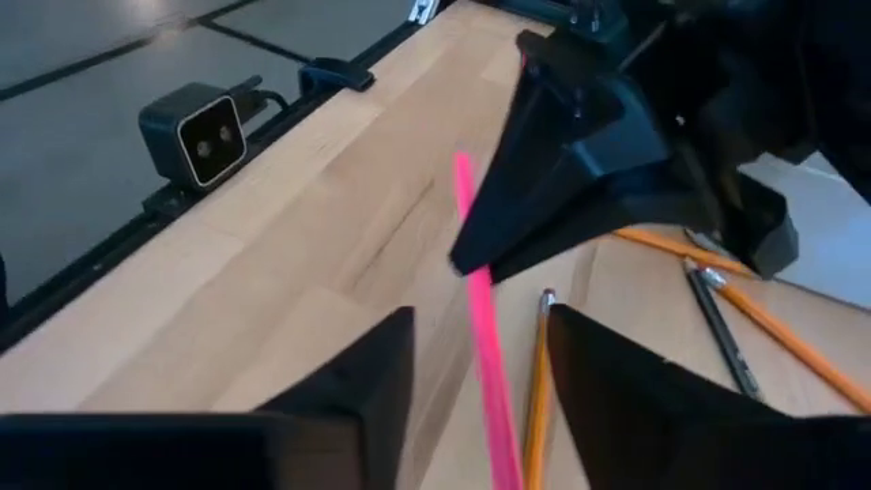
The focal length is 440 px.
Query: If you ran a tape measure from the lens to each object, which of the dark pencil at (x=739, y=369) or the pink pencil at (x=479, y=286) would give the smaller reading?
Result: the pink pencil
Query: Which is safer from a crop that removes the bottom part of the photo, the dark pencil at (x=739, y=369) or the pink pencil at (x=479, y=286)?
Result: the pink pencil
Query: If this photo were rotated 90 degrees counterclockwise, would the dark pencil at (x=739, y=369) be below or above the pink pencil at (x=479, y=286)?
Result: above
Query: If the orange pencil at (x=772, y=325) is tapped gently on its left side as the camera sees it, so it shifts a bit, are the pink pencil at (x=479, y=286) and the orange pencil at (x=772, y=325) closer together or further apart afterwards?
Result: further apart
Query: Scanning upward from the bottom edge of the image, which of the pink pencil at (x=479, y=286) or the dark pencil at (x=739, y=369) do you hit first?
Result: the dark pencil
